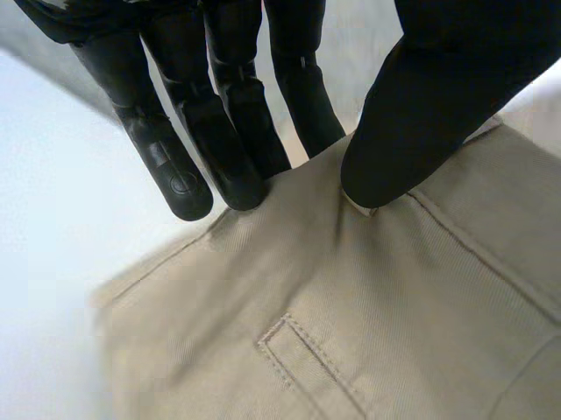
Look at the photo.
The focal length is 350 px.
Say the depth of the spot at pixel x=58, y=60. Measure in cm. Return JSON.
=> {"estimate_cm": 44.7}
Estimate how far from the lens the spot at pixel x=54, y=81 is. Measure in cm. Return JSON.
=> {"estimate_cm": 45.1}
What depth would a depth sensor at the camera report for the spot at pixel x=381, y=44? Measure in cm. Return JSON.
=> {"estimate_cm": 47.5}
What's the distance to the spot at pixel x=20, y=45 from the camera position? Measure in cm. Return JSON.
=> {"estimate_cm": 43.7}
